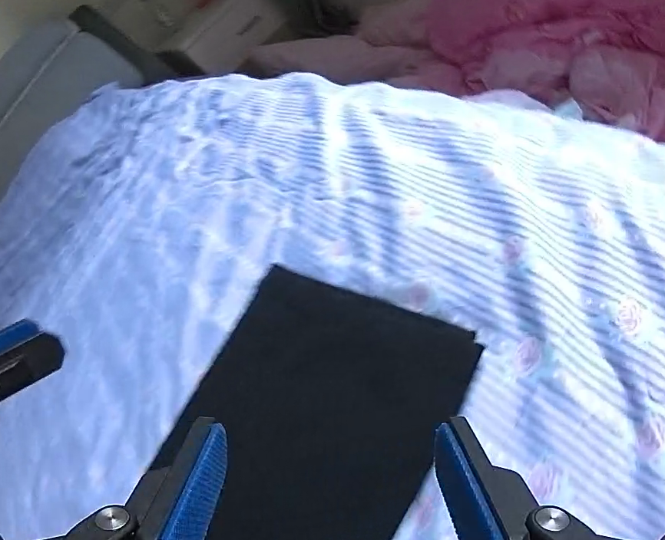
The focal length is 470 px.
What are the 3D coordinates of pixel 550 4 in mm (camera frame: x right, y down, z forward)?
(434, -537, 768)

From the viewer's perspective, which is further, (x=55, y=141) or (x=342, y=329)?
(x=55, y=141)

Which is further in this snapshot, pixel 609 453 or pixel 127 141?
pixel 127 141

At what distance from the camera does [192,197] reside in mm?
545

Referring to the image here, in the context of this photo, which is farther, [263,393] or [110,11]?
[110,11]

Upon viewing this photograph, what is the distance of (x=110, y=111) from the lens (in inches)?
43.57

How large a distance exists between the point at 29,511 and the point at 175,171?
48.5cm

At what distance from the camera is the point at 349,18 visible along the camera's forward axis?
5.055ft

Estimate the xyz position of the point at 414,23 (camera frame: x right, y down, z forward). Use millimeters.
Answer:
(229, -696, 1194)

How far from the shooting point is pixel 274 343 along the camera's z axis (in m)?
0.34

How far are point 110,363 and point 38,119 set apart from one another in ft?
3.89

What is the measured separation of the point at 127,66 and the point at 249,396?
55.74 inches

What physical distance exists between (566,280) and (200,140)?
540mm

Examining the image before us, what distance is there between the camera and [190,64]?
1495 millimetres

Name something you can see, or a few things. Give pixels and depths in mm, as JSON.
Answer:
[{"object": "pink quilt", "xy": [630, 25], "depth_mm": 677}]

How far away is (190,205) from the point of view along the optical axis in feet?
1.76

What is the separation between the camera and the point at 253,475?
289 mm

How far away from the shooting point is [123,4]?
1.49 meters
